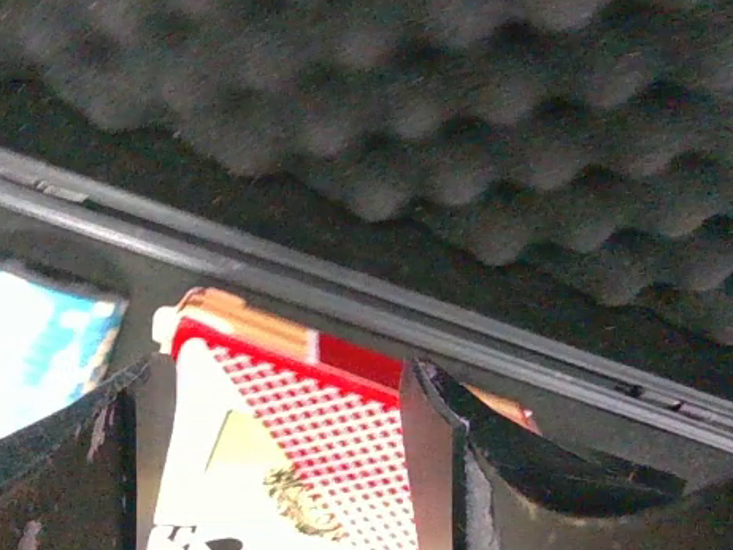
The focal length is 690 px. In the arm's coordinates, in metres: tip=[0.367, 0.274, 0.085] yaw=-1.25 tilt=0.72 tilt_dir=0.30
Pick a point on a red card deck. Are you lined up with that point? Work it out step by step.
Red card deck: at (295, 477)
Where the gripper would land, going straight down: (287, 369)
Gap right in the image ≈ 0.002 m
Gap up in the image ≈ -0.026 m
Image right, in the arm's axes = (cos(yaw), sin(yaw)) = (cos(-1.25), sin(-1.25)) = (0.315, -0.949)
Image up, in the arm's axes = (-sin(yaw), cos(yaw)) = (0.949, 0.315)
Move = gap right * image right + gap up * image up = 0.002 * (0.315, -0.949) + (-0.026) * (0.949, 0.315) = (-0.024, -0.010) m
Goal = tip + move = (0.367, 0.274) + (-0.024, -0.010) = (0.343, 0.264) m
Length of the move = sqrt((-0.024)^2 + (-0.010)^2) = 0.026 m
Lined up (within 0.02 m)? 0.026 >= 0.02, so no
